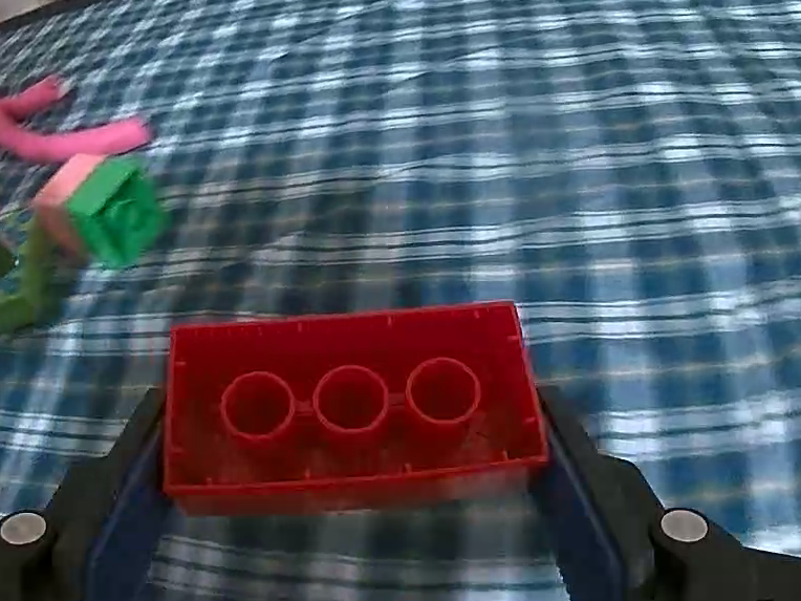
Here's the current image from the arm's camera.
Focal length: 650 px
**Question:** Suppose the blue checked cloth located at (x=723, y=186) gets nudged to the right in the picture; would it end up more centred? Format: JSON
**Answer:** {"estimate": "no"}

**Question:** If you ran np.fliplr on the photo, which side would the blue checked cloth located at (x=723, y=186) appear on, left or right? Format: JSON
**Answer:** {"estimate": "left"}

